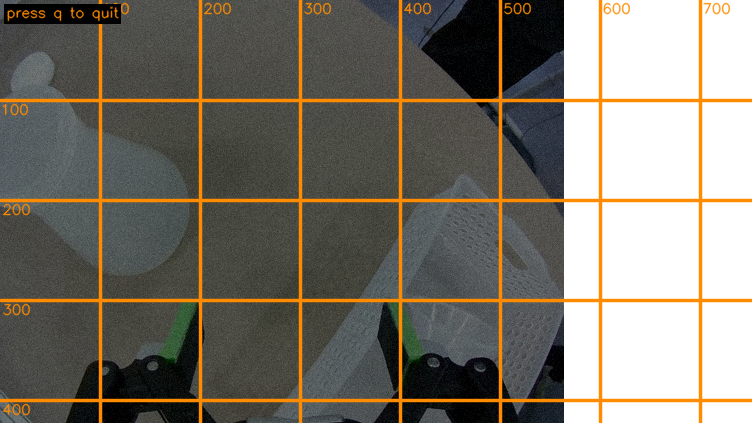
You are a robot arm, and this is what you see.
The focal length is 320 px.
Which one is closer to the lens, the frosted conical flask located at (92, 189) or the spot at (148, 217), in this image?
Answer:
the frosted conical flask located at (92, 189)
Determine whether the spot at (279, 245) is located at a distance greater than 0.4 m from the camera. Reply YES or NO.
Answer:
NO
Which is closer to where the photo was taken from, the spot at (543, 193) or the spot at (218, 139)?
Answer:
the spot at (218, 139)
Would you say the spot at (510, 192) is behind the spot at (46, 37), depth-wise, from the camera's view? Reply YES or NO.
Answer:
YES
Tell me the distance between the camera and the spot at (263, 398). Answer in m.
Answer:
0.243 m
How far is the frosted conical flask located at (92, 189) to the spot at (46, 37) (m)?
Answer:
0.298 m
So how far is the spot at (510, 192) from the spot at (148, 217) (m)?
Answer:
0.390 m
